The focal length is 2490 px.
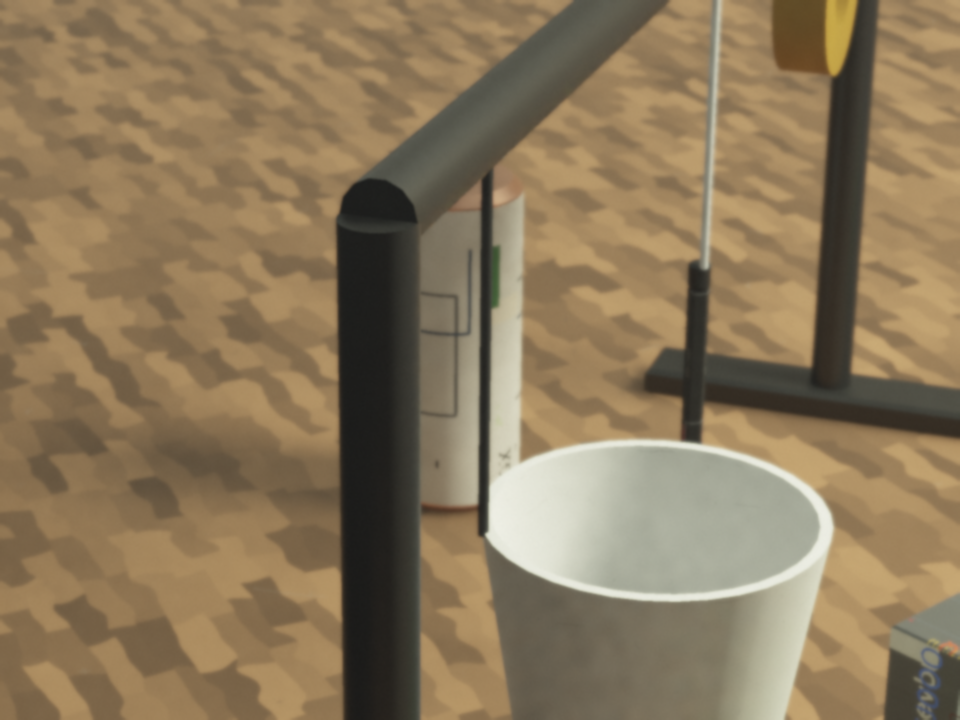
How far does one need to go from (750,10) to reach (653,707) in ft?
3.721

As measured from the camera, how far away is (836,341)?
1070 millimetres

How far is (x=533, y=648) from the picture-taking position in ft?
2.022

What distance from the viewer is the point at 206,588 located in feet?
3.069

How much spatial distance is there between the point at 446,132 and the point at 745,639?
14.9 centimetres

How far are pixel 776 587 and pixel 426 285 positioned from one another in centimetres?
37.6

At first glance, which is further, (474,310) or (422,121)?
(422,121)

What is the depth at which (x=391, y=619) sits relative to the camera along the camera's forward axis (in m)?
0.547

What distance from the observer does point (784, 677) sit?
625 millimetres

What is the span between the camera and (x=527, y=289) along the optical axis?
121.6 cm

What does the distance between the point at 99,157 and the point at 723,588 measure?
792mm

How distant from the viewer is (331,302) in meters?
1.198

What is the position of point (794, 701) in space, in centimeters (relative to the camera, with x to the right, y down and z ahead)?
(10.9, 11.9, 86.5)

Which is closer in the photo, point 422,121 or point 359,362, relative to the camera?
point 359,362

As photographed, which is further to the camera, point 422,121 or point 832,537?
point 422,121

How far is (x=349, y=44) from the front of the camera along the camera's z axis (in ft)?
5.258

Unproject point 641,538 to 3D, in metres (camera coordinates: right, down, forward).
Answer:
(0.044, 0.048, 0.676)
